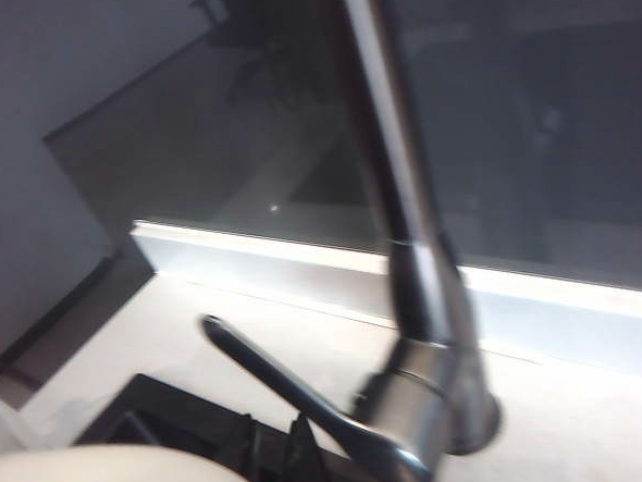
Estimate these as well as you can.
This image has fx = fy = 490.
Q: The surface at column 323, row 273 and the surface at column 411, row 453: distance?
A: 7.2 inches
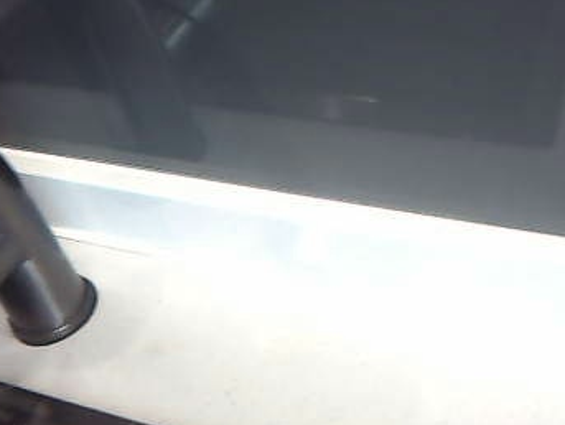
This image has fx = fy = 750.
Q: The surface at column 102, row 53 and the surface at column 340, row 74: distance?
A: 4.9 inches
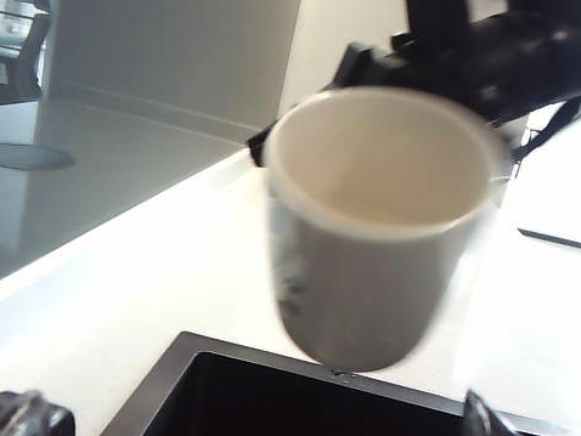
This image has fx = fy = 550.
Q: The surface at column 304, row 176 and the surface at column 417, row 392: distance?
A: 11.9 inches
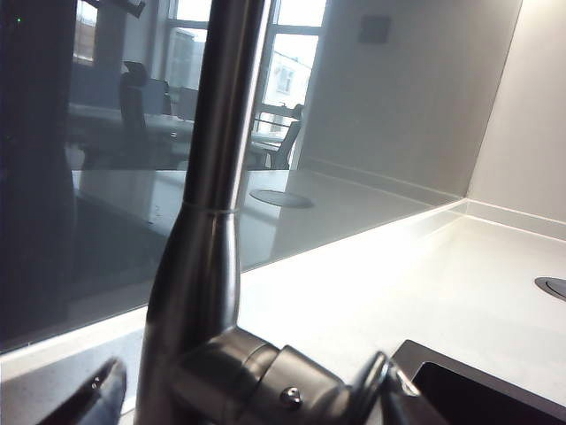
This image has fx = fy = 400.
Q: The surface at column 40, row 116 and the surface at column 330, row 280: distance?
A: 14.0 inches
